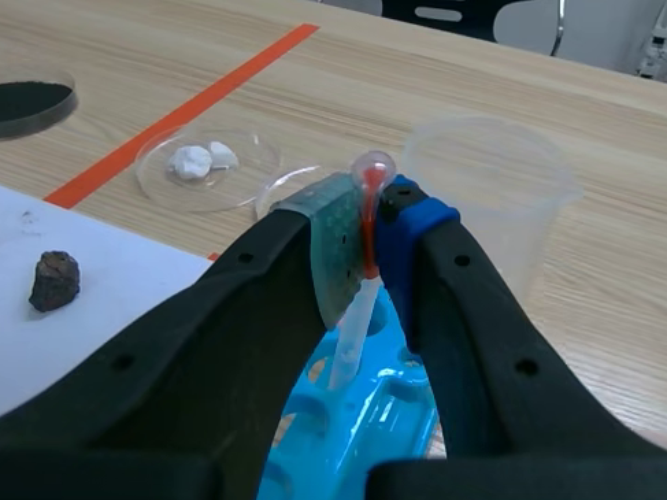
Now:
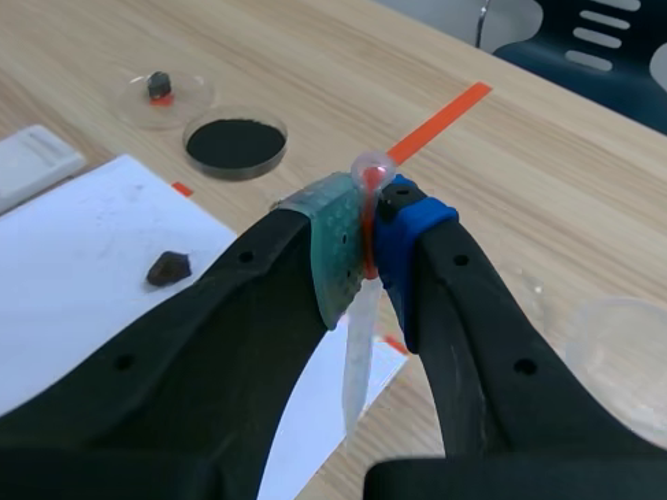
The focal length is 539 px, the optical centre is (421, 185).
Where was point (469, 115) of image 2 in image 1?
[295, 51]
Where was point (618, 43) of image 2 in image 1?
[459, 15]
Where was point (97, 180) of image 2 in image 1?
out of view
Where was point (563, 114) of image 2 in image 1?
[397, 39]
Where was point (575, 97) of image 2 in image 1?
[408, 26]
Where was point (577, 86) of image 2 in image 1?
hidden
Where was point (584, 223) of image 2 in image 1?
[430, 122]
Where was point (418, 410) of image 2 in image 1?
hidden
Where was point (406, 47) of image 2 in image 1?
[220, 4]
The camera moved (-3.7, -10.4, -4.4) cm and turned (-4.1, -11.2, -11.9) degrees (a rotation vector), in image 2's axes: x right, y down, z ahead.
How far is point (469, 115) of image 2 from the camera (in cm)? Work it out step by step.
In image 1: (295, 51)
Lens distortion: small
With the camera's turn undone = (295, 51) rotated by (4.1, 11.2, 11.9) degrees = (434, 0)
Disparity in y = 0 − 115 = -115 px
Pixels from centre = 0 − 185 = -185 px
Depth = (focal length × move down − pixels from centre × move ahead) ÷ disparity = (539 × (-10.4) − (-185) × (-4.4)) ÷ (-115) = (-5605.6 − 814) ÷ (-115) = -6419.6 ÷ (-115) = 55.8 cm
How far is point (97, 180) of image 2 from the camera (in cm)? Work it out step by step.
In image 1: out of view, so can't triangulate
Estimated depth ≈ 42.3 cm
